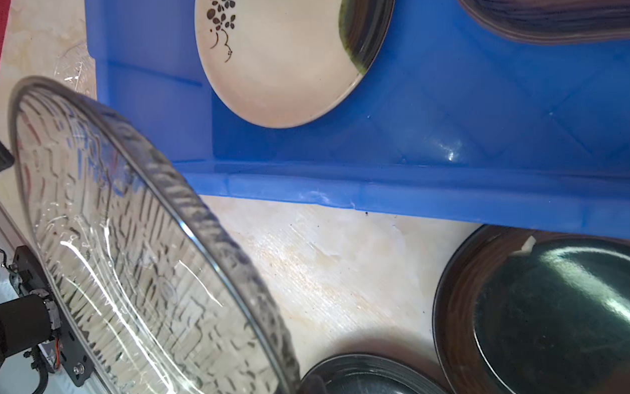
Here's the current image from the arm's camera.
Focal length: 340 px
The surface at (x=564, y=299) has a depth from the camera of 8 inches.
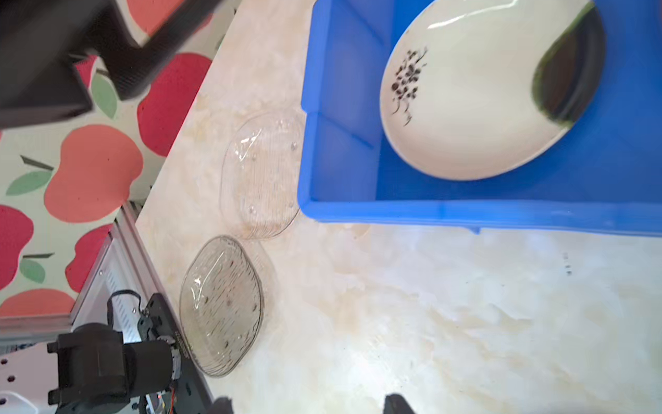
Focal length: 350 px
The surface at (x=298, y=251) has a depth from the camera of 15 inches.
